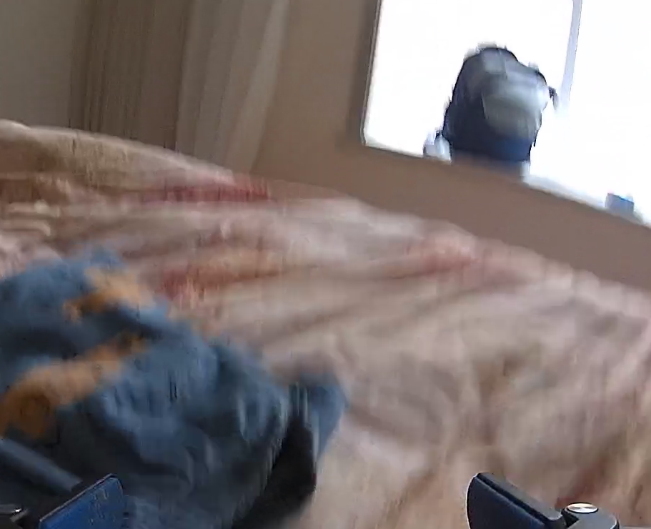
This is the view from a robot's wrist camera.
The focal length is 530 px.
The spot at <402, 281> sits 42.3 cm from the camera.
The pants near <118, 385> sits 19.5 cm from the camera.
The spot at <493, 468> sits 23.6 cm from the camera.
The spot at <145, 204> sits 51.9 cm from the camera.
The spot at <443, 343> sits 33.9 cm from the camera.
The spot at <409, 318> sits 36.5 cm from the camera.
